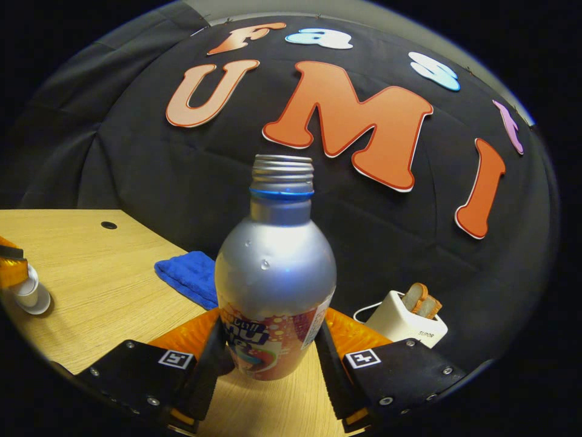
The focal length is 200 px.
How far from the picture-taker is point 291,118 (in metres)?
0.41

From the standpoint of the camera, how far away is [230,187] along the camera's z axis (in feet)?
1.53

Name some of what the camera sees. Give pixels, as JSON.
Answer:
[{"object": "upright water bottle", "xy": [276, 273]}]

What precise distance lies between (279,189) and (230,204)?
1.396 feet

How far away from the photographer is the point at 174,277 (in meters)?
0.31

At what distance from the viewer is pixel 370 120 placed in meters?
0.37

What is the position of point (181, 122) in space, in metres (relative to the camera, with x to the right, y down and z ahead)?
(-0.307, -0.325, 0.436)

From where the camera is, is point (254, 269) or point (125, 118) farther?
point (125, 118)

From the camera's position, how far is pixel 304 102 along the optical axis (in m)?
0.40

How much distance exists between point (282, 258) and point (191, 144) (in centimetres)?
52.2

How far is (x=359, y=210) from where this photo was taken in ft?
1.36

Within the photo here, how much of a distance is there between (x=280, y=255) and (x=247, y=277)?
0.02m

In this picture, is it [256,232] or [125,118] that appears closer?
[256,232]

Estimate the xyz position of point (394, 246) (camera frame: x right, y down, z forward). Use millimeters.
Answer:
(245, 72, 407)

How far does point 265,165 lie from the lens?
0.252 feet

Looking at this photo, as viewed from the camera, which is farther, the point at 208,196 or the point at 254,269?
the point at 208,196

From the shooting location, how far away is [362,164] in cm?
39.3

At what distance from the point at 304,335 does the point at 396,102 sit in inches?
21.57
